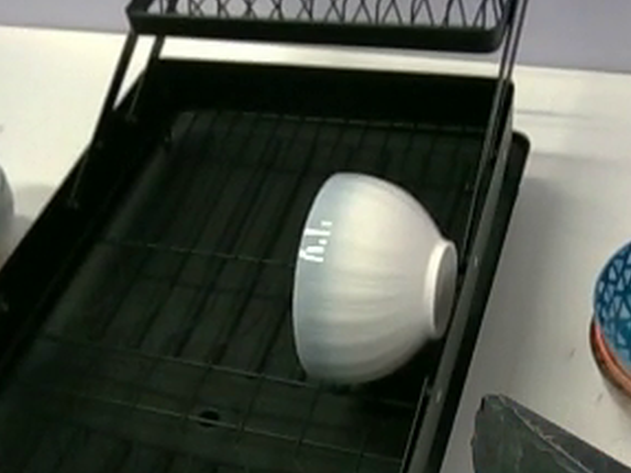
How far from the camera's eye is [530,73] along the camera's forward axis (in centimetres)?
76.7

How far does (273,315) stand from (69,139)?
0.33 m

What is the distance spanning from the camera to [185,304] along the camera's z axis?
60.3cm

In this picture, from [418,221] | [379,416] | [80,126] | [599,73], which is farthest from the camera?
[80,126]

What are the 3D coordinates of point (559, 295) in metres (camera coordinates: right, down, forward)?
(0.164, 0.041, 0.597)

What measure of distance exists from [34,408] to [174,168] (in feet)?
0.75

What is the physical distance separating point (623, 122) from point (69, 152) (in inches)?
18.62

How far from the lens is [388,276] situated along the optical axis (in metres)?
0.45

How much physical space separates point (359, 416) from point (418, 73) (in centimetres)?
26.0

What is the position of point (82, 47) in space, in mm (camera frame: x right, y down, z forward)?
(-244, -196, 908)

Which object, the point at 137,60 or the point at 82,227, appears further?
the point at 137,60

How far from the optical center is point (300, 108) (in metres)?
0.69

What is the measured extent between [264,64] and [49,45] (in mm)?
354

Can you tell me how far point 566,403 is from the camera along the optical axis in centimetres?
53.9

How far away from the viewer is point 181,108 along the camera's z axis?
2.345 ft

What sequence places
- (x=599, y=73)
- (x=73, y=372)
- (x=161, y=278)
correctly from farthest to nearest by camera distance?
(x=599, y=73) → (x=161, y=278) → (x=73, y=372)

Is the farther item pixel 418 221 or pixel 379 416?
pixel 379 416

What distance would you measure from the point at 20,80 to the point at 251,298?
17.18 inches

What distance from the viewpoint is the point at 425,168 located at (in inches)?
25.69

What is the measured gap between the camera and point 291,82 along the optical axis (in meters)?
0.68

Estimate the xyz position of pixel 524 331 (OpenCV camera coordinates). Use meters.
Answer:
(0.137, 0.063, 0.581)

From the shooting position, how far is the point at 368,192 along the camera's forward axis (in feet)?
1.53

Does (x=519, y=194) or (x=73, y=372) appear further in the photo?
(x=519, y=194)
